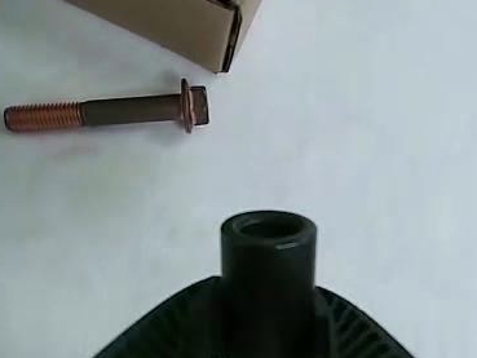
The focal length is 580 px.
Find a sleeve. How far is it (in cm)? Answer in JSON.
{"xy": [266, 263], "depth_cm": 12.0}
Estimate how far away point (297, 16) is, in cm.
25.0
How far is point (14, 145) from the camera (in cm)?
22.1
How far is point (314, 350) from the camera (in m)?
0.133
